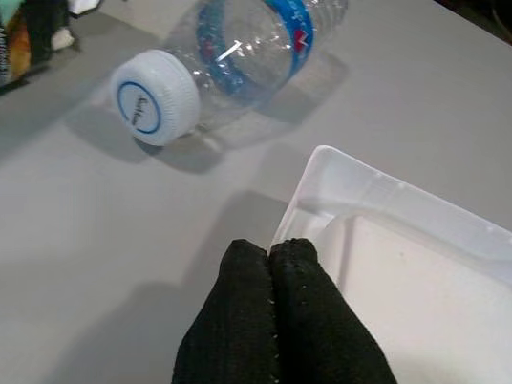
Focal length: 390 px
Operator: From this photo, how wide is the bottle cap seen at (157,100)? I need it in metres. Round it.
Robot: 0.03 m
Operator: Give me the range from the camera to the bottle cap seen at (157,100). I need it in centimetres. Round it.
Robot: 14 cm
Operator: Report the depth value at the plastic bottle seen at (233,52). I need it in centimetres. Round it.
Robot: 17 cm
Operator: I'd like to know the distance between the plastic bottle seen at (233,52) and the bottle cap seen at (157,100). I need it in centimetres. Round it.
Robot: 5 cm
